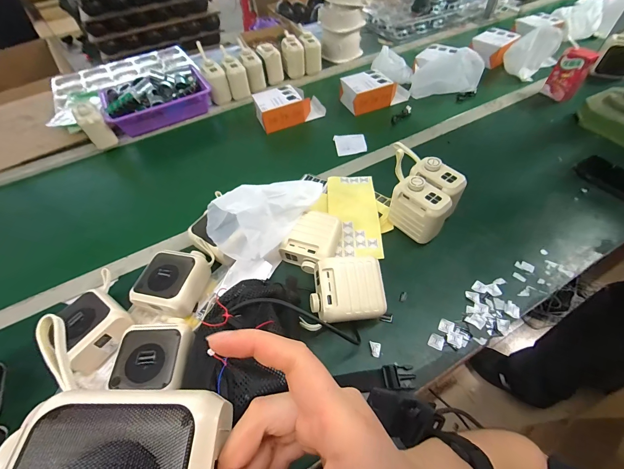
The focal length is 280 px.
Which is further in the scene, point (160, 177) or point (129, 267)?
point (160, 177)

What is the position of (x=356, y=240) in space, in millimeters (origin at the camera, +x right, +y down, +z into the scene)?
(80, 11, 510)

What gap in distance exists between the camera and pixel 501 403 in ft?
3.201

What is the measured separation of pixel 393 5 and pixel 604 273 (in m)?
1.448

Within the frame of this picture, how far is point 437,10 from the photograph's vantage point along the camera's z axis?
108.2 centimetres

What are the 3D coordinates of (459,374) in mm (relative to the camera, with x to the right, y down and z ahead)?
(545, 516, 1049)

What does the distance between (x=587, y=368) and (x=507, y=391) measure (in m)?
0.257

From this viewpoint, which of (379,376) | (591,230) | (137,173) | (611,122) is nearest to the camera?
(379,376)

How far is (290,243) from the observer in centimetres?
45.8

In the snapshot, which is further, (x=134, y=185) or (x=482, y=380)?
(x=482, y=380)

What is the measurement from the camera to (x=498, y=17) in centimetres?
109.4

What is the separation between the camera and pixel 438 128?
709 mm

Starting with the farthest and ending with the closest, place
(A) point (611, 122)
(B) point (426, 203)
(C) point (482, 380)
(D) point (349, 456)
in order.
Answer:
1. (C) point (482, 380)
2. (A) point (611, 122)
3. (B) point (426, 203)
4. (D) point (349, 456)

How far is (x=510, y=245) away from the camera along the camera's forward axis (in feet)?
1.613

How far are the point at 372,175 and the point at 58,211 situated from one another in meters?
0.809

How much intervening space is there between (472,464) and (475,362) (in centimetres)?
105.7

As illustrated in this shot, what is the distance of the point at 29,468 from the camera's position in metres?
0.121

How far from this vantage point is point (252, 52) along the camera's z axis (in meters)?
0.831

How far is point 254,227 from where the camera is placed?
1.286 feet

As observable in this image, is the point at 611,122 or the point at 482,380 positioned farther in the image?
the point at 482,380

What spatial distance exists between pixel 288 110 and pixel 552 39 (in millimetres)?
763

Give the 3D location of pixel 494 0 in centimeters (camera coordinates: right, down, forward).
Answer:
(67.0, -85.4, 103.6)

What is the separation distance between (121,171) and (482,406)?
54.75 inches
